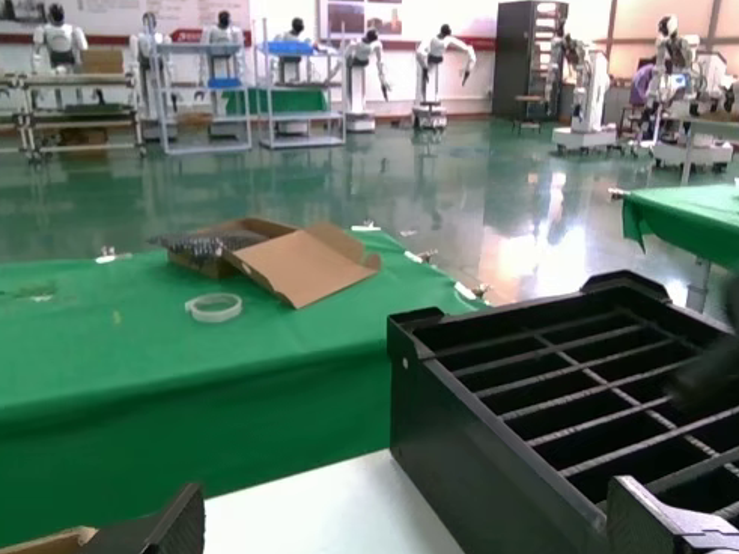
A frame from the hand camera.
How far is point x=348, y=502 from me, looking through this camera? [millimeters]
582 mm

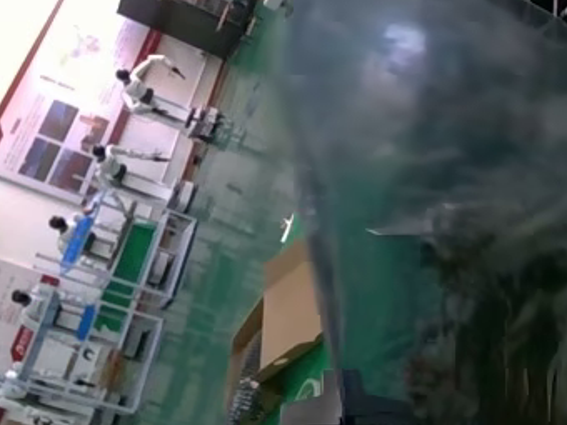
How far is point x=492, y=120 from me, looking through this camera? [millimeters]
205 mm

